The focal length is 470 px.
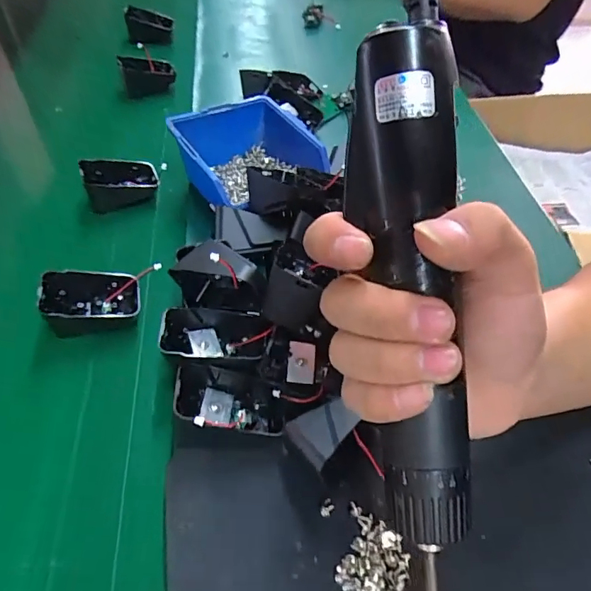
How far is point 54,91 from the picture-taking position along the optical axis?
1.392 meters

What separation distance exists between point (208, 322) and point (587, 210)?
3.013ft

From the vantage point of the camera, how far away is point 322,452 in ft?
0.836

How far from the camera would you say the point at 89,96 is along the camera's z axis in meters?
1.406

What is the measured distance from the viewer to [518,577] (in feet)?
0.851

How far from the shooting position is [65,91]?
140.0 cm

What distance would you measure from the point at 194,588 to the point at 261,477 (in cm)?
6.6

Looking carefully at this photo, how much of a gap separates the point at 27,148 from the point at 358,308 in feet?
5.424

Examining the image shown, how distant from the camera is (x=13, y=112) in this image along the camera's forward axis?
55.28 inches

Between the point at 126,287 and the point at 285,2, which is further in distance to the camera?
the point at 285,2

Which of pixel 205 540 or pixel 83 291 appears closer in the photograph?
pixel 205 540

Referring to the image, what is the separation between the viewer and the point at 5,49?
4.007 ft

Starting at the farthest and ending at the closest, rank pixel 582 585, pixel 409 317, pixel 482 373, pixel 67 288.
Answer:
1. pixel 67 288
2. pixel 582 585
3. pixel 482 373
4. pixel 409 317

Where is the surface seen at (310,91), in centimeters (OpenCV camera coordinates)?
(1.9, -24.9, 57.3)

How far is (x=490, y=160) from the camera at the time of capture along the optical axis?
482mm

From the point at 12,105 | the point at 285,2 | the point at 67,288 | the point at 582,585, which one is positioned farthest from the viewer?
the point at 12,105

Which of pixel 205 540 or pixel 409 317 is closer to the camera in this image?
pixel 409 317

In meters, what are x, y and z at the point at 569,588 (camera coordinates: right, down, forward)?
(0.145, 0.155, 0.253)

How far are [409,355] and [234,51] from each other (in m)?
0.630

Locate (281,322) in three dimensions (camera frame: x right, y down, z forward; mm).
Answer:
(-9, 18, 310)

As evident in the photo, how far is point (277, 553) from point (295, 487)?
1.46 inches

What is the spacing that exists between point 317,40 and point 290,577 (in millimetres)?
745

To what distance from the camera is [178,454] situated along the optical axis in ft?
0.947
